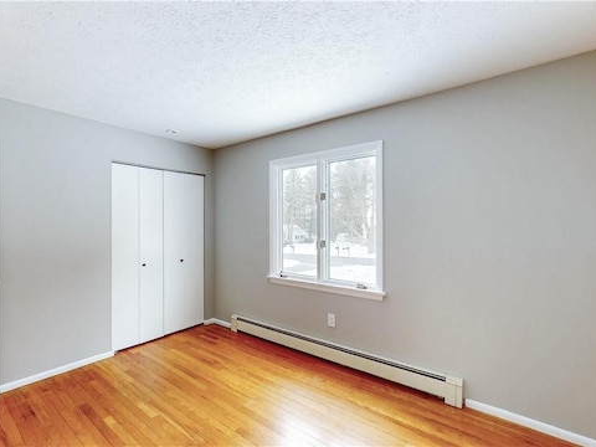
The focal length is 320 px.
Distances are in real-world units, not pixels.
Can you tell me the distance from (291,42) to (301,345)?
2.76 meters

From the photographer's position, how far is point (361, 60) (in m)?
2.03

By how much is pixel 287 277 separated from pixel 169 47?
250cm

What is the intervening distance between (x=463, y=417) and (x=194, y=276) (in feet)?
10.3

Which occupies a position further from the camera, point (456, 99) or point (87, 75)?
point (456, 99)

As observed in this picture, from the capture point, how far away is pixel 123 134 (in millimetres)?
3237

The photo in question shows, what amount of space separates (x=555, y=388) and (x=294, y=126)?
2.93m

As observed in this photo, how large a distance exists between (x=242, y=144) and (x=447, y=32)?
265 centimetres

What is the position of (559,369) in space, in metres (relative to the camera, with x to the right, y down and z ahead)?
(1.63, 0.92, 2.13)

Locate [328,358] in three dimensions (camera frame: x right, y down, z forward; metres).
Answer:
(0.28, 1.31, 3.11)

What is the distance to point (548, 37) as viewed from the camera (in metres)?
1.87

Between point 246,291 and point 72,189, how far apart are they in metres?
2.18

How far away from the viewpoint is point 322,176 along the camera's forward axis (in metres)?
3.29

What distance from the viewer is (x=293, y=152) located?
3.47 metres

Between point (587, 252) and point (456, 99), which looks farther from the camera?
point (456, 99)

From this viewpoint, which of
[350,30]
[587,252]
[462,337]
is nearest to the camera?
[350,30]

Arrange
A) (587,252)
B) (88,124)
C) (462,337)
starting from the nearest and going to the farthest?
(587,252)
(462,337)
(88,124)

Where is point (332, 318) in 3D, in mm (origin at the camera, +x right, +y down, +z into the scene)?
(325, 944, 3176)

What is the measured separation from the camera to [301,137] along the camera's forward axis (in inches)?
135

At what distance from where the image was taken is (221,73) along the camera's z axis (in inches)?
84.6

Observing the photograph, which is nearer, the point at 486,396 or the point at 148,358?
the point at 486,396

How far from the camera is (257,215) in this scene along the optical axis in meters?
3.82

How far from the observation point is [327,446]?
6.36ft
